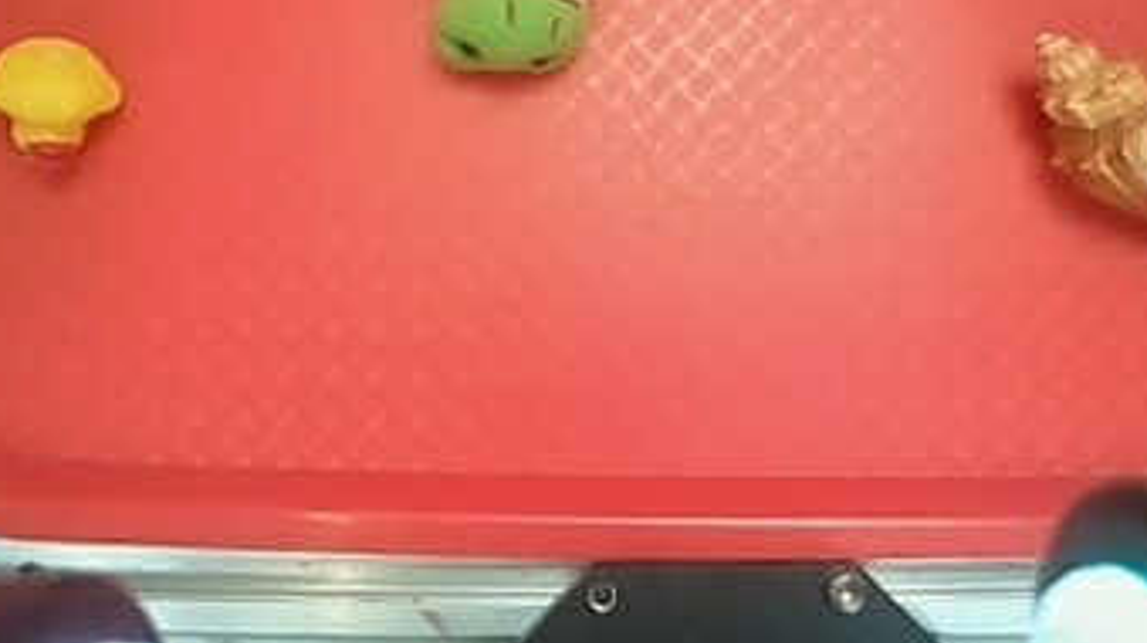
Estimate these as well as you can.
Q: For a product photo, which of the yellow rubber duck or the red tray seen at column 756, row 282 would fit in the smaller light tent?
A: The yellow rubber duck.
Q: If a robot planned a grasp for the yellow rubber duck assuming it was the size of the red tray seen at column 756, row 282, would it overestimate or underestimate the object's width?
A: Overestimate.
